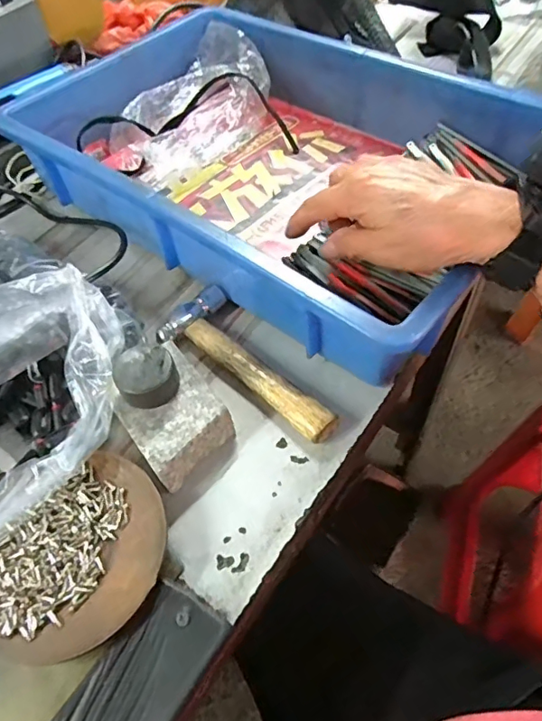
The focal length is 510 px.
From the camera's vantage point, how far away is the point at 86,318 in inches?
12.78

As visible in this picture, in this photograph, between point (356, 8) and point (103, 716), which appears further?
point (356, 8)

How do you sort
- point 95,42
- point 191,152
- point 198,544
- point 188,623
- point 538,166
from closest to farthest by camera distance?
point 538,166, point 188,623, point 198,544, point 191,152, point 95,42

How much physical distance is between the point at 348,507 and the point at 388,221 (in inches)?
26.62

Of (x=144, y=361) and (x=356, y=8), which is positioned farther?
(x=356, y=8)

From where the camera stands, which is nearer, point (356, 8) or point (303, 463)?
point (303, 463)

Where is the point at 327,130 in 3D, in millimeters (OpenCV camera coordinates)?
(60, -244, 546)

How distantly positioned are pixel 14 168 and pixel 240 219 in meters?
0.238

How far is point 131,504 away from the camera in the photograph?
299 mm

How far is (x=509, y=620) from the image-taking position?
479 millimetres

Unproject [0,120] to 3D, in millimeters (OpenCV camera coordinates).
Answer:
(-237, -210, 450)

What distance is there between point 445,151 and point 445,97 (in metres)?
0.046

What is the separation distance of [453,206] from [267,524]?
0.208m

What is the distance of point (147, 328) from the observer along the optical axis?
395 mm

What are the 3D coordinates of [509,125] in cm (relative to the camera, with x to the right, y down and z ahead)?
(20.2, -19.9, 43.6)

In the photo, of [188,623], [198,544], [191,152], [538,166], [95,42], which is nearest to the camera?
[538,166]

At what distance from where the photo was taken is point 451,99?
1.486ft

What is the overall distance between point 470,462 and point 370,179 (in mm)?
811

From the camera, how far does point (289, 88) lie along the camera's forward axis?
566mm

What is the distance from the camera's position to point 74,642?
0.257 metres

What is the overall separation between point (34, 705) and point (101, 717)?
0.037 meters

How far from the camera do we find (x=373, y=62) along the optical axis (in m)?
0.481

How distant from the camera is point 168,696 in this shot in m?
0.244
